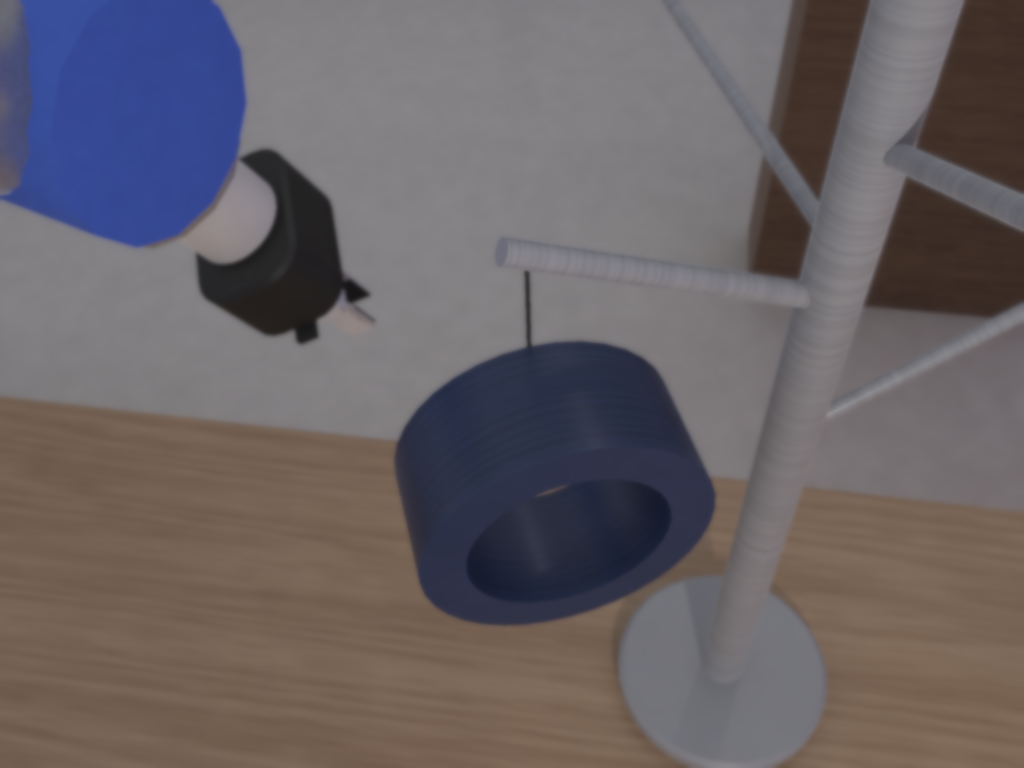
Tell me the distance from the viewpoint to the spot at (285, 22). (Unit: metres) Answer in JSON. -> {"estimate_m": 2.86}
camera-to-spot at (431, 0) minus camera-to-spot at (705, 202), in metres? Answer in JSON. -> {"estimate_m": 0.62}
Which would the camera see as farther away: the spot at (517, 200) or the spot at (947, 118)? Answer in JSON. -> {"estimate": "spot at (517, 200)"}
From the camera, how far is the spot at (287, 352), in metres? Answer in JSON. -> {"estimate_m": 2.04}
